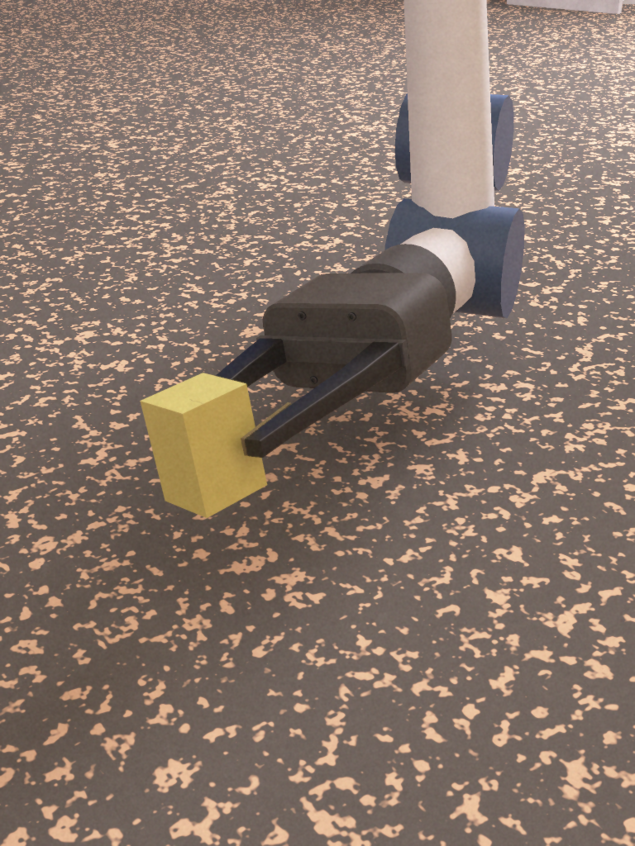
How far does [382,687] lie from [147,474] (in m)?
0.239

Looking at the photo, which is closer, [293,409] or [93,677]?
[93,677]

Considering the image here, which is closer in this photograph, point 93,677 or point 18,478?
point 93,677

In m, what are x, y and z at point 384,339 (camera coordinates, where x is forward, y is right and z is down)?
(0.609, 0.038, -0.047)

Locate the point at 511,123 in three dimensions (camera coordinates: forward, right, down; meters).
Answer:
(0.916, 0.166, -0.257)

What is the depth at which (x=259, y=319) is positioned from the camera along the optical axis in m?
0.884

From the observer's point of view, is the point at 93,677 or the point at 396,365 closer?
the point at 93,677

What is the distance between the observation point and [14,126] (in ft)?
4.959

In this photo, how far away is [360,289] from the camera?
639 millimetres

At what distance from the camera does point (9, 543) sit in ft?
1.997

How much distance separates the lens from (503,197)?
1164 mm

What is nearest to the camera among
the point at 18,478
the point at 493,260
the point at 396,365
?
the point at 396,365

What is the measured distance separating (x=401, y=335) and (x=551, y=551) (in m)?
0.146

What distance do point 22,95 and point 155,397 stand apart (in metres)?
1.339

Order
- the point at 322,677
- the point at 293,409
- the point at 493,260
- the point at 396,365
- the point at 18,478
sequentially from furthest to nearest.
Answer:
the point at 493,260
the point at 18,478
the point at 396,365
the point at 293,409
the point at 322,677

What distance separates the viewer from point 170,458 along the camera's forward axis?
52.4cm

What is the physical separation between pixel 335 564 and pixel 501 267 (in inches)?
10.10

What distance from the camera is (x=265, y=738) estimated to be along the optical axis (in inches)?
18.57

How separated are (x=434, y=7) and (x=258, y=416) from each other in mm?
309

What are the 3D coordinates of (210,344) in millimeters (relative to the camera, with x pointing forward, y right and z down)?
(841, -84, -61)

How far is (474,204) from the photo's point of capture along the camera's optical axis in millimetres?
743

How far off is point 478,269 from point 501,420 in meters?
0.104

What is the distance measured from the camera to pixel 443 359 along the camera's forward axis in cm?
80.7
